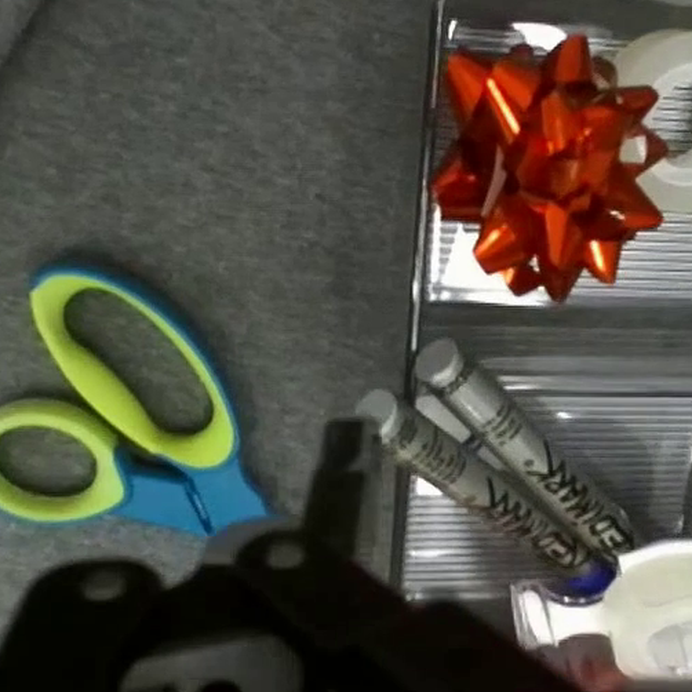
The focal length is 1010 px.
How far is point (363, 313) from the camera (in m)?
0.327
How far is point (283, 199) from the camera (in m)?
0.309
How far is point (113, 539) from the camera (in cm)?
33.8
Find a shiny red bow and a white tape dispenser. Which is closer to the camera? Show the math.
Shiny red bow: at (554, 171), depth ~ 24.6 cm
White tape dispenser: at (684, 612), depth ~ 32.1 cm
Compare the depths: 24.6 < 32.1
Closer to the camera: shiny red bow
